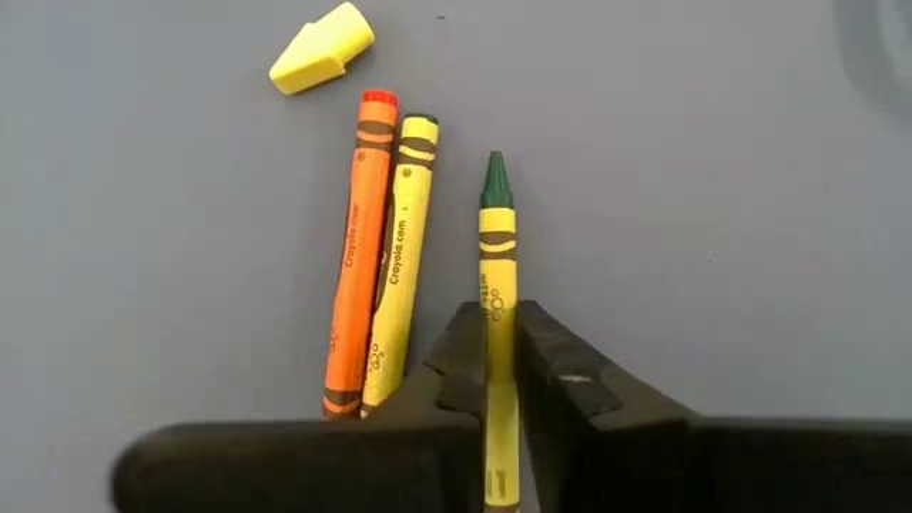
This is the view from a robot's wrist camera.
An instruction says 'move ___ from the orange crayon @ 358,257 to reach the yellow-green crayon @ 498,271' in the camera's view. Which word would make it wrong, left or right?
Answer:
left
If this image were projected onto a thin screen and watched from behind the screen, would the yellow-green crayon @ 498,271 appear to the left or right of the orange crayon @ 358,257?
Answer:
left
